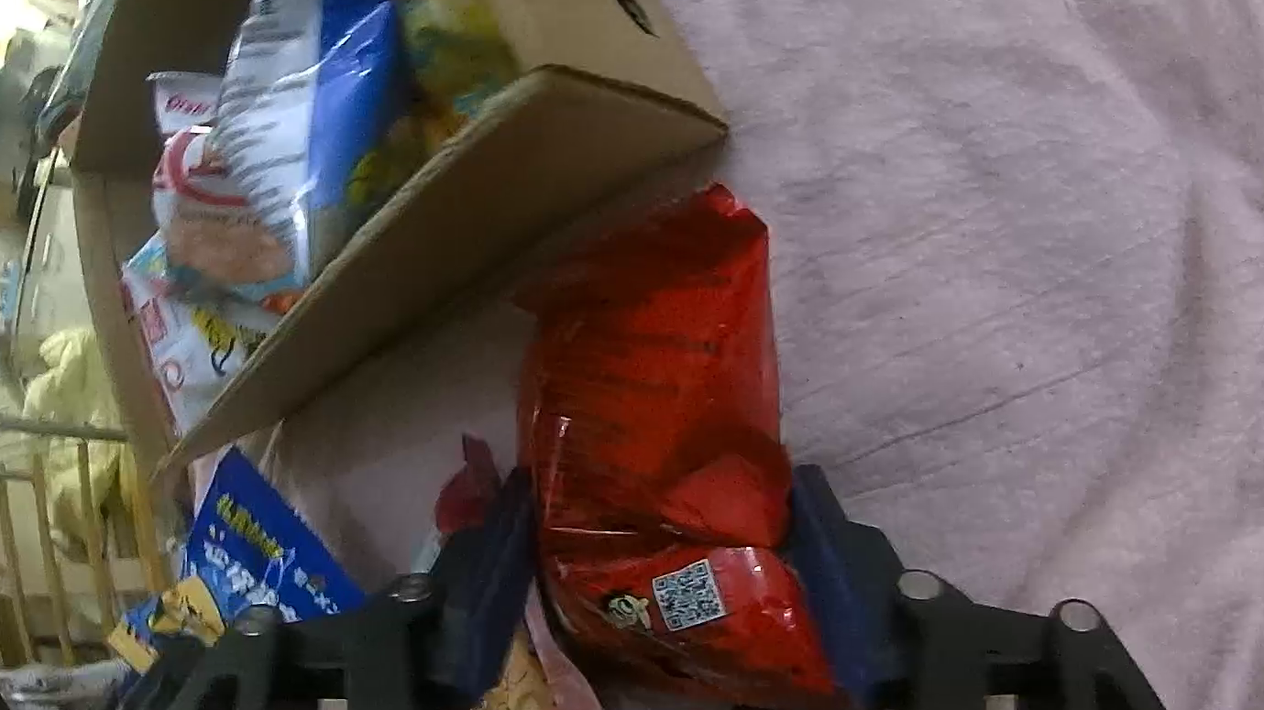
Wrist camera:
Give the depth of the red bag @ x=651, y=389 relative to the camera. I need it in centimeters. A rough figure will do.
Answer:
9
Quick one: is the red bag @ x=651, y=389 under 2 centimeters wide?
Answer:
No
